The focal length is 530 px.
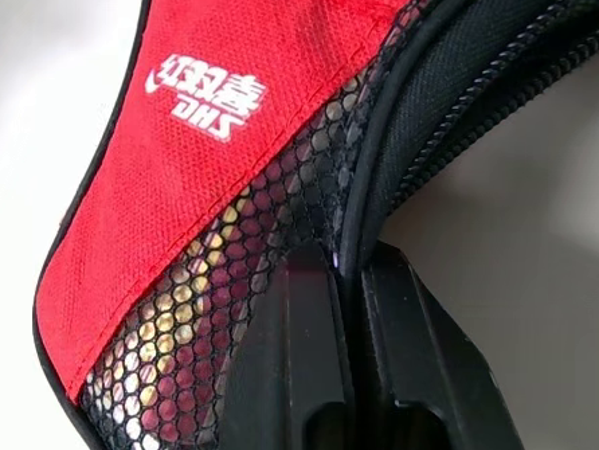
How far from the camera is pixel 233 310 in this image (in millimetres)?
110

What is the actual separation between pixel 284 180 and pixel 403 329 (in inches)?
1.89

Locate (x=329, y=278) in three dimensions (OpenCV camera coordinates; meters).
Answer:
(0.004, 0.007, 0.075)

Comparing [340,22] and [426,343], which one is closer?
[426,343]

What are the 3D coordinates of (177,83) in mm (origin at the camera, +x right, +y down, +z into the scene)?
(-31, -36, 132)

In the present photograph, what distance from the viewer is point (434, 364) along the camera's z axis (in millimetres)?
66

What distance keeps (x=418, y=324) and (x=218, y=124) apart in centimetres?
7.1

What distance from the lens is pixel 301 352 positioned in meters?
0.065

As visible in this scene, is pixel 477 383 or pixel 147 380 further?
pixel 147 380

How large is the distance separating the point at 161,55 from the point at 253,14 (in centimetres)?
3.2

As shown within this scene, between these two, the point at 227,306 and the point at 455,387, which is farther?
the point at 227,306

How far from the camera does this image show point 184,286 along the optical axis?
116 mm

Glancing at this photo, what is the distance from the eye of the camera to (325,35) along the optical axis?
11.1 cm

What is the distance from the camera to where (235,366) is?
6.7 cm

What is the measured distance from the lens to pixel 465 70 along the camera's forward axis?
0.079 m

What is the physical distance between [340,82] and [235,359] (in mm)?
60

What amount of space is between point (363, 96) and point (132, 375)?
81 mm

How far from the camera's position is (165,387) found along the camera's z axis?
113mm

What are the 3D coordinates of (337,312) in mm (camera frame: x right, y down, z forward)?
(5, 11, 70)

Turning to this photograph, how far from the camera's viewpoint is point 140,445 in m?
0.115
